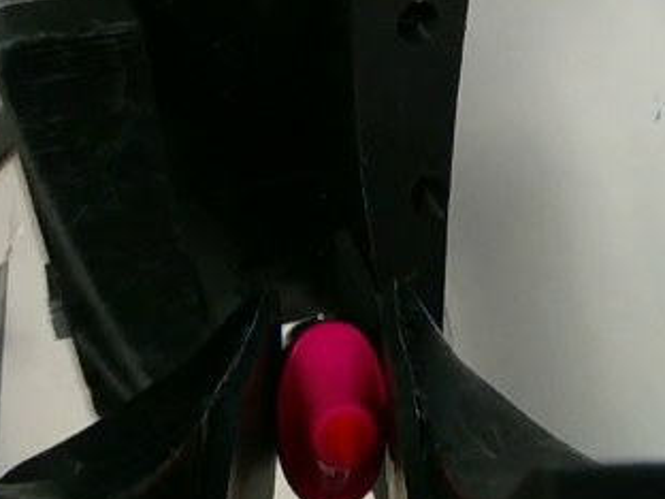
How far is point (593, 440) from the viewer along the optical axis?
35.5 centimetres

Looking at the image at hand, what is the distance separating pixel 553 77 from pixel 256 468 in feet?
1.232

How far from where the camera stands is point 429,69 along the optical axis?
0.146 metres

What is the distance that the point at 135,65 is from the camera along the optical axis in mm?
129

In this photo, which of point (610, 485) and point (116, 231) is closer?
point (610, 485)

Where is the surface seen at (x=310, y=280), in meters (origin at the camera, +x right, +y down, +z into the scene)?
(-0.005, 0.006, 0.181)

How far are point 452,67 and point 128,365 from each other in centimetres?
7.6

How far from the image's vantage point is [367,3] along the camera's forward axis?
137mm

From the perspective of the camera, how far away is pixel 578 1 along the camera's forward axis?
16.37 inches

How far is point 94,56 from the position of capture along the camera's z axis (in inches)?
4.98

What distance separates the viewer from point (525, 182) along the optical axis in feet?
1.354

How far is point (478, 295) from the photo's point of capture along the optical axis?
1.366 feet

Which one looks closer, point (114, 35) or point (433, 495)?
point (433, 495)

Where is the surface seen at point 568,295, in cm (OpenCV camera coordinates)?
(10.7, 2.0, 38.0)

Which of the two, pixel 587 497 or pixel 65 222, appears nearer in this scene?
pixel 587 497

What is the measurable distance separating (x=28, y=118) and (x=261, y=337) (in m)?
0.050

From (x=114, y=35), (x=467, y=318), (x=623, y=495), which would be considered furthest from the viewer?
(x=467, y=318)

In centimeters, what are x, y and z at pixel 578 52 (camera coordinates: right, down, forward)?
(12.2, -9.8, 40.9)

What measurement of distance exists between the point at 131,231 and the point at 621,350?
0.270 meters

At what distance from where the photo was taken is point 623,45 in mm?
391

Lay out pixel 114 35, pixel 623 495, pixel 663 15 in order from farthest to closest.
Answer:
pixel 663 15 → pixel 114 35 → pixel 623 495

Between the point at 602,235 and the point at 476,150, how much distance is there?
0.091m

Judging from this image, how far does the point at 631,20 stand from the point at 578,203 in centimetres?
9.3
